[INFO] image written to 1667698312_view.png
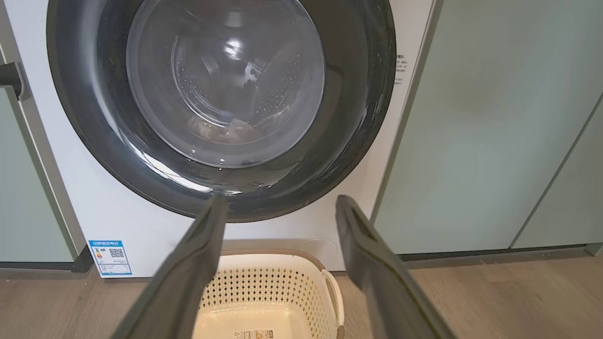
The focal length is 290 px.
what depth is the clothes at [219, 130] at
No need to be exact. Somewhere near 0.48m.
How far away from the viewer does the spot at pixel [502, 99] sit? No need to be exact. Maybe 0.52m.
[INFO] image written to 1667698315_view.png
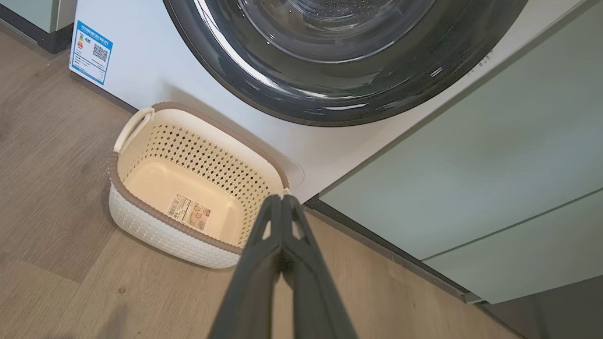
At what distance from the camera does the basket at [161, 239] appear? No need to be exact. Approximately 0.42m.
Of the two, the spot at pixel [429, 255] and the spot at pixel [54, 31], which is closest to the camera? The spot at pixel [54, 31] is nearer the lens.
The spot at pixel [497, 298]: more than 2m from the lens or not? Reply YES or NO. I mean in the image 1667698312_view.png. NO
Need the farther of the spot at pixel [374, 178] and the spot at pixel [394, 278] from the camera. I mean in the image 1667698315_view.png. I think the spot at pixel [394, 278].
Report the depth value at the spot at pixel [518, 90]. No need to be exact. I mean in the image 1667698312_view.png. Estimated at 0.51m.
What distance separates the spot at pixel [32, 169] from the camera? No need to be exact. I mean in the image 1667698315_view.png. The depth is 0.41m.
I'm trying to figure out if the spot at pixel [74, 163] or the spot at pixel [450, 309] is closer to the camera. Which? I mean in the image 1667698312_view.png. Closer: the spot at pixel [74, 163]
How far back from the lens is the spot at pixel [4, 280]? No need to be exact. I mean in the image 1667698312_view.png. Roughly 0.59m.
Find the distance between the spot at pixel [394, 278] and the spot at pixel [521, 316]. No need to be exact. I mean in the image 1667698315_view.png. Around 0.59m, point to point.
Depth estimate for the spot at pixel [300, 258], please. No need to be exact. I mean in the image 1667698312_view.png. The depth is 0.57m.
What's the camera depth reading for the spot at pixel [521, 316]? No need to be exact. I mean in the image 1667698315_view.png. The spot at pixel [521, 316] sits about 1.07m away.
